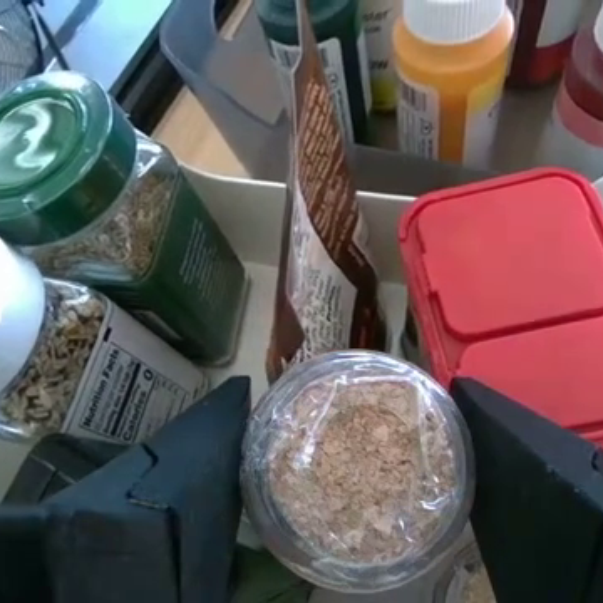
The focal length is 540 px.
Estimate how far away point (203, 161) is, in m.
0.23
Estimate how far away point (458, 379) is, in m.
0.10
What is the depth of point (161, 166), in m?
0.15
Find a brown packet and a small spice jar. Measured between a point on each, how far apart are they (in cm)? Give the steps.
Brown packet: pixel (329, 310), depth ≈ 15.6 cm
Small spice jar: pixel (357, 466), depth ≈ 8.4 cm
Offset across the image ≈ 2.4 cm
Depth offset = 15.6 − 8.4 = 7.2 cm
Total distance = √(offset across the image² + depth offset²) = √(2.4² + 7.2²) = 7.6 cm
